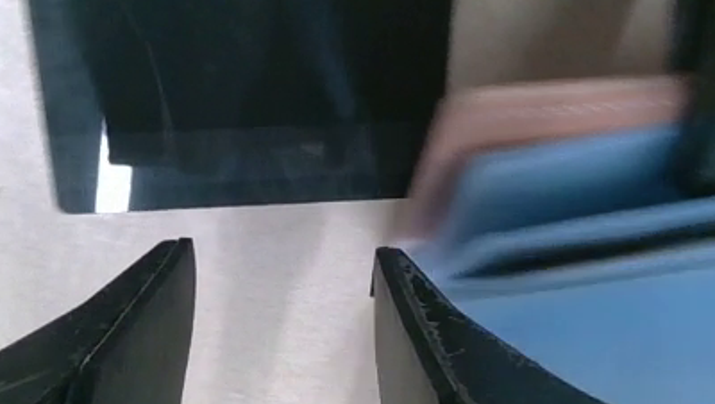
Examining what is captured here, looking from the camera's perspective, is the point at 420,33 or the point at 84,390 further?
the point at 420,33

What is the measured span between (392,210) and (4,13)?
0.09 metres

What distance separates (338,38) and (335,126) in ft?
0.07

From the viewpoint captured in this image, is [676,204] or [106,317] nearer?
[106,317]

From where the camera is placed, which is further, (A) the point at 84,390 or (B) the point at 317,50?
(B) the point at 317,50

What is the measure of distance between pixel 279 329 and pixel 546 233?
77mm

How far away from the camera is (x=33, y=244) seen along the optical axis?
0.17 m

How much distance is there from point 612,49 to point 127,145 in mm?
106

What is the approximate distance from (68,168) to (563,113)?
10.3 centimetres

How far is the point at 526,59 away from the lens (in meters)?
0.17

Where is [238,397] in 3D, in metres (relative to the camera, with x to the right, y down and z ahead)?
(-0.031, 0.050, 0.200)

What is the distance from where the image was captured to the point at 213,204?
0.17 metres

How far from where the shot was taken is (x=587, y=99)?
11.6 cm

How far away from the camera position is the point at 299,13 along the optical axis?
0.496ft

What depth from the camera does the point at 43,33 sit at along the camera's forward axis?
0.14 metres

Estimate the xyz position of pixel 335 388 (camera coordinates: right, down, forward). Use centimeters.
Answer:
(-0.6, 4.8, 20.4)

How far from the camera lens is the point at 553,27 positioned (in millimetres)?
162

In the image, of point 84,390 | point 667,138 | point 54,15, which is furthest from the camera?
point 54,15

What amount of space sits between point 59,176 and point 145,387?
75 millimetres

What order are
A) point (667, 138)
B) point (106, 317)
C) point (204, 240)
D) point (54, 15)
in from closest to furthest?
point (106, 317)
point (667, 138)
point (54, 15)
point (204, 240)

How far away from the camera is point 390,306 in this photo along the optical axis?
0.370 feet

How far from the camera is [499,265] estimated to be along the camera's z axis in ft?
0.50

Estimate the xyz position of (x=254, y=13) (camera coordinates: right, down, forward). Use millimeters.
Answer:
(-21, -38, 150)
